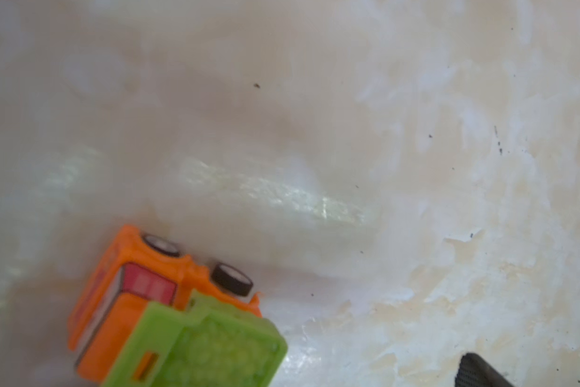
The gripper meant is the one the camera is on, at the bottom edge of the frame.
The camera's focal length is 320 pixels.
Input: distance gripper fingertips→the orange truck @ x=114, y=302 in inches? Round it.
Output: 2 inches.
